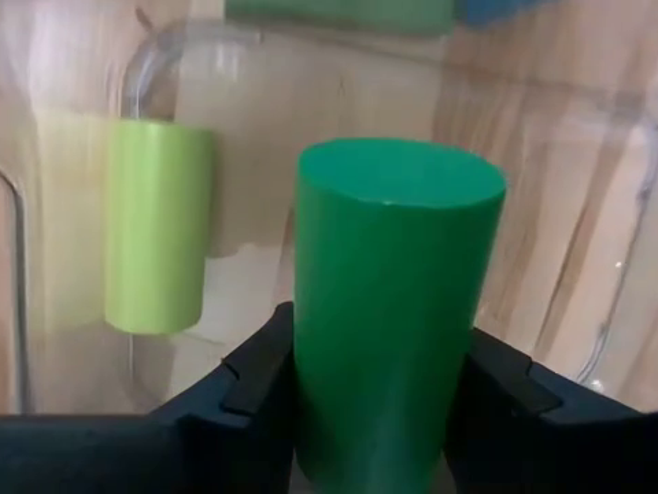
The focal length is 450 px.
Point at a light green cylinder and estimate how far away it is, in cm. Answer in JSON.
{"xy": [156, 225], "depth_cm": 12.4}
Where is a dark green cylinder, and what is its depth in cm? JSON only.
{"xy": [390, 302], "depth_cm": 6.2}
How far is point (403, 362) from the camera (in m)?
0.067
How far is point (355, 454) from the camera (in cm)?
7.6
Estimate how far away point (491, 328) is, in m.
0.206
